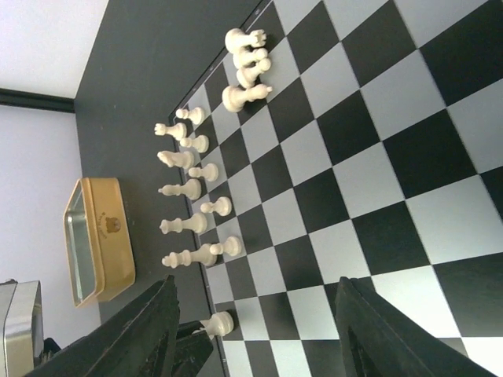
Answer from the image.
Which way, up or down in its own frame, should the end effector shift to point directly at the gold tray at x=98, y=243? down
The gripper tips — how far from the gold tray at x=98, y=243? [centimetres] 42.1 cm
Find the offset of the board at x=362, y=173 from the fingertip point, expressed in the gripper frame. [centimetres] 5.6 cm right, 0.8 cm up, 8.0 cm forward
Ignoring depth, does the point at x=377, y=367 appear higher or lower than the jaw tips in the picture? lower
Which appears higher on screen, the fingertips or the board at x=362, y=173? the board at x=362, y=173
